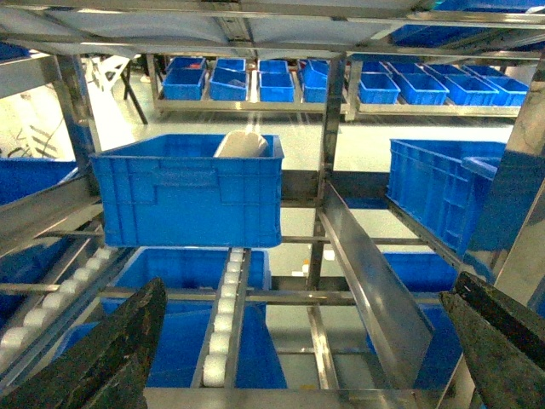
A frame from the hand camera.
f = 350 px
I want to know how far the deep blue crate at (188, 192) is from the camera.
I'd estimate 574 millimetres.

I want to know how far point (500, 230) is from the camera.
I'd estimate 228 millimetres.

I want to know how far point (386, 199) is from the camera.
I'd estimate 971 millimetres.

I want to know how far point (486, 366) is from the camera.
I'd estimate 87 millimetres.

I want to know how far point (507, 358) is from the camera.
I'd estimate 80 millimetres.

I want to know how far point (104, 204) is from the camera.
I'd estimate 580 millimetres.

